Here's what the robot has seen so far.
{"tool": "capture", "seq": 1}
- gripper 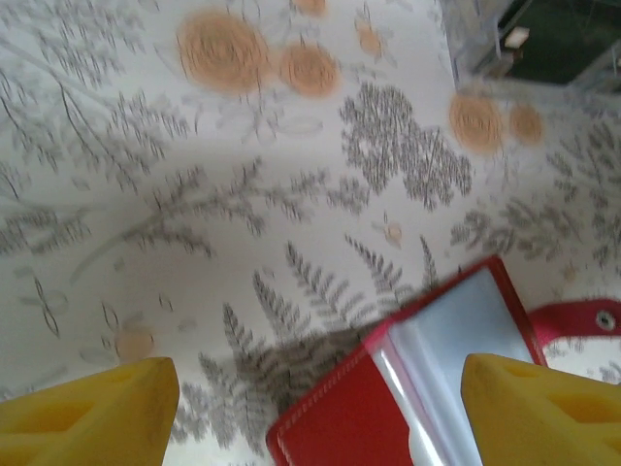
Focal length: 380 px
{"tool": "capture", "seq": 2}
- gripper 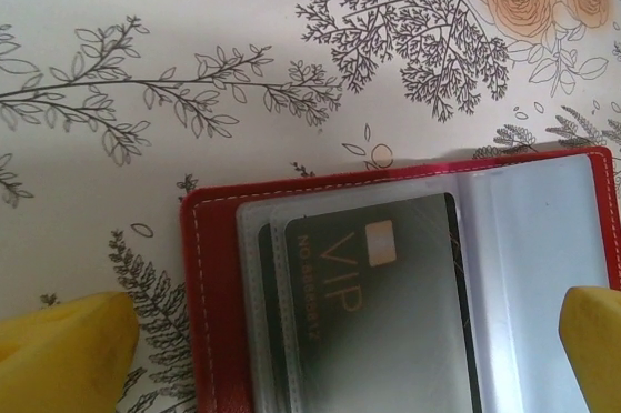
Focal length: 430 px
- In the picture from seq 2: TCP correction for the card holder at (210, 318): Left: 3.2 centimetres; down: 0.7 centimetres
